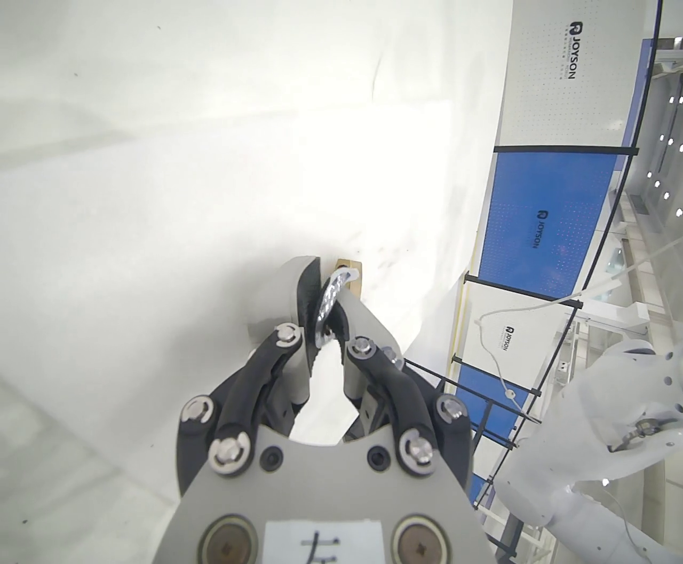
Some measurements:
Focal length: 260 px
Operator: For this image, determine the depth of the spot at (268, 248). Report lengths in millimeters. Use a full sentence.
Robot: The spot at (268, 248) sits 118 millimeters from the camera.
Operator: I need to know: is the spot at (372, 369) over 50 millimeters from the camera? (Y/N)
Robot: Y
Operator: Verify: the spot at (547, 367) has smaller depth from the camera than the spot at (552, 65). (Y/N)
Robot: N
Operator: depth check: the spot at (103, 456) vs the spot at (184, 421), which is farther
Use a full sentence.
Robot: Of the spot at (103, 456) and the spot at (184, 421), the one farther from the camera is the spot at (103, 456).
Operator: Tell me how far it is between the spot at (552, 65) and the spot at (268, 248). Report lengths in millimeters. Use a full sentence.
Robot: The spot at (552, 65) and the spot at (268, 248) sit about 2867 millimeters from each other.
